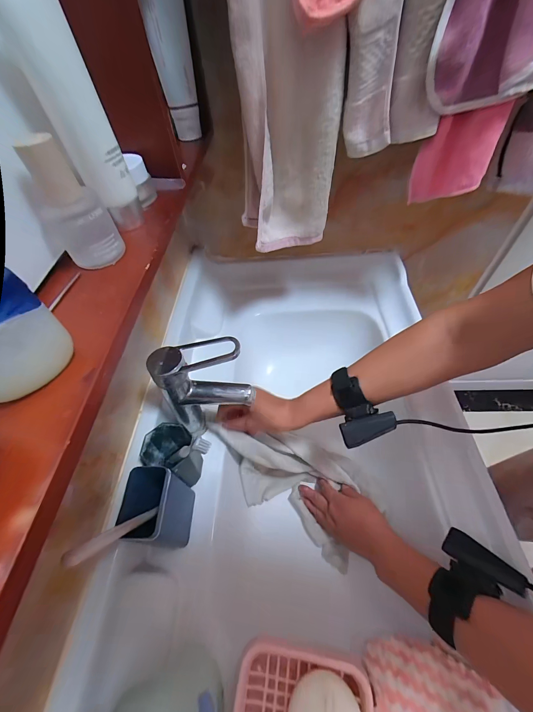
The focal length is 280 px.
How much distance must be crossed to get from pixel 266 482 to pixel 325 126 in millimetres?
542

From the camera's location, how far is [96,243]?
0.222 meters

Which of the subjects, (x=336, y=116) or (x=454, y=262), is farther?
(x=454, y=262)

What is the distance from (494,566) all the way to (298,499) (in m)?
0.266

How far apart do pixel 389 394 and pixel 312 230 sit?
0.942 feet

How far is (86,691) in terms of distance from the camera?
0.247m

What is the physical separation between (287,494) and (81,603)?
32.3cm

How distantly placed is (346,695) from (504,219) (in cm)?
77.3

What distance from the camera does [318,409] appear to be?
14.63 inches

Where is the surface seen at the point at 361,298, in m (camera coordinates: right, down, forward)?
(0.210, -0.126, 0.625)

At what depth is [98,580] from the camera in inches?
11.02

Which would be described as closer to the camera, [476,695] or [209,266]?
[476,695]

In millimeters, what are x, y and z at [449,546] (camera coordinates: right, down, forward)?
(205, 213, 308)

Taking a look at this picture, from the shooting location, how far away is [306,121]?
352 millimetres

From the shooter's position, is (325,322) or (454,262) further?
(454,262)

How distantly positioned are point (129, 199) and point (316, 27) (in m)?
0.254

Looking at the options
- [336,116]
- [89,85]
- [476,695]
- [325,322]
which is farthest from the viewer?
[325,322]

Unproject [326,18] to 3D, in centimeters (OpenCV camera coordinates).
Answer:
(5.6, -31.4, 26.9)

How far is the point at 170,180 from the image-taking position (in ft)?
1.054

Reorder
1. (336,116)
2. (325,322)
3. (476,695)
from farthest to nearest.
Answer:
(325,322), (336,116), (476,695)

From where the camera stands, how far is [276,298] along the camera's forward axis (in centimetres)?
65.2

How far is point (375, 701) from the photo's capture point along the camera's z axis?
250 millimetres

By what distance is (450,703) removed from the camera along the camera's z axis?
0.831 feet
